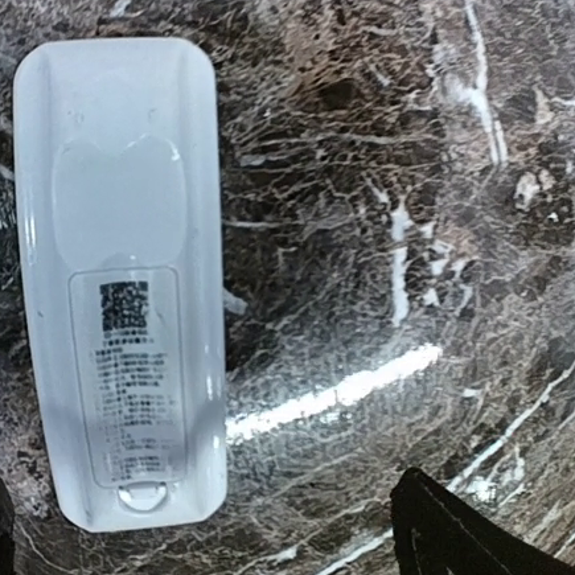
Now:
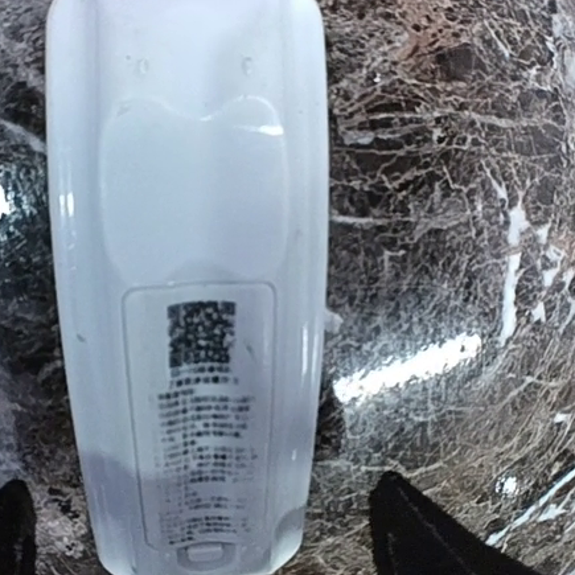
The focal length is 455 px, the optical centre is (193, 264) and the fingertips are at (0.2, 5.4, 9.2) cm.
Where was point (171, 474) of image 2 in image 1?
[108, 417]
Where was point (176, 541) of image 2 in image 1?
[117, 478]
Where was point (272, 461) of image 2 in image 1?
[187, 408]
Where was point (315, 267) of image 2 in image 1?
[211, 257]
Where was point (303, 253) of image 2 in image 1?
[200, 246]
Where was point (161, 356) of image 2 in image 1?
[97, 322]
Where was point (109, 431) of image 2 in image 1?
[61, 384]
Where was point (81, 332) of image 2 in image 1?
[40, 309]
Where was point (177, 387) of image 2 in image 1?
[109, 346]
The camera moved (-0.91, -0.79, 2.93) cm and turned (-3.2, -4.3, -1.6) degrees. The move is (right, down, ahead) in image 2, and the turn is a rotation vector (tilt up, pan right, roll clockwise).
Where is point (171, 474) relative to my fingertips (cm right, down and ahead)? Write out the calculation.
Match in image 1: (108, 417)
Lens distortion: large, but it has little effect on this depth
Corrected for the turn = (108, 417) rotated by (3.2, 4.3, 1.6) degrees = (140, 386)
Shift in y = 386 - 474 = -88 px
Pixels from centre = 386 - 264 = 122 px
Depth = (focal length · move down - pixels from centre · move ahead) / shift = (455 · (-0.79) - 122 · 2.93) / (-88) = (-359.45 - 357.46) / (-88) = -716.91 / (-88) = 8.1 cm
Right of the camera ≈ -0.4 cm
Down from the camera ≈ 4.1 cm
Offset = (right, down, depth) - fingertips = (-0.4, 4.1, 8.1) - (0.2, 5.4, 9.2) = (-0.6, -1.3, -1.1) cm
Would the fingertips close on that exact spot? maybe
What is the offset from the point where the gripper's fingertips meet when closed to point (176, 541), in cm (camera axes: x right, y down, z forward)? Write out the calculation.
Match in image 1: (117, 478)
Lens distortion: too large to triangulate
Estimated depth ≈ 8.3 cm
Right of the camera ≈ -0.4 cm
Down from the camera ≈ 5.8 cm
Offset = (right, down, depth) - fingertips = (-0.4, 5.8, 8.3) - (0.2, 5.4, 9.2) = (-0.6, 0.4, -0.9) cm
Would the fingertips close on that exact spot? yes
